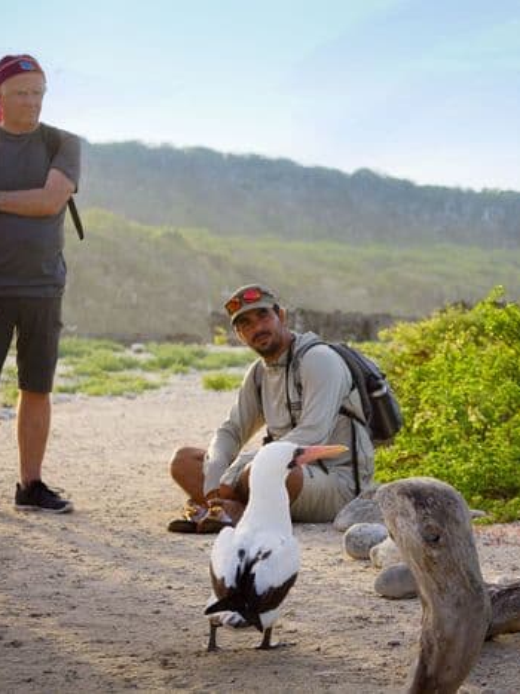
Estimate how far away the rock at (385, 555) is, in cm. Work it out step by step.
Opposite edges: (370, 561), (398, 549)
Actual size ≈ 16.4 cm
Size in the image = √((398 - 370)² + (561 - 549)²) = 30 px
Focal length ≈ 1070 px
Depth = focal length · actual size / size in the image = 1070 · 16.4 / 30 = 584.9 cm
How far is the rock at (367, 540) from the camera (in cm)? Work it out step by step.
Opposite edges: (343, 537), (387, 536)
Actual size ≈ 25.0 cm
Size in the image = √((387 - 343)² + (537 - 536)²) = 44 px
Depth = focal length · actual size / size in the image = 1070 · 25.0 / 44 = 608.0 cm
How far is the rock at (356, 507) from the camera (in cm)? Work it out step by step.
Opposite edges: (332, 524), (381, 512)
Actual size ≈ 31.4 cm
Size in the image = √((381 - 332)² + (524 - 512)²) = 50 px
Depth = focal length · actual size / size in the image = 1070 · 31.4 / 50 = 672.0 cm
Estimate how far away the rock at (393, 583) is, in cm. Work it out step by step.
Opposite edges: (373, 585), (416, 585)
Actual size ≈ 21.2 cm
Size in the image = 416 - 373 = 43 px
Depth = focal length · actual size / size in the image = 1070 · 21.2 / 43 = 527.5 cm
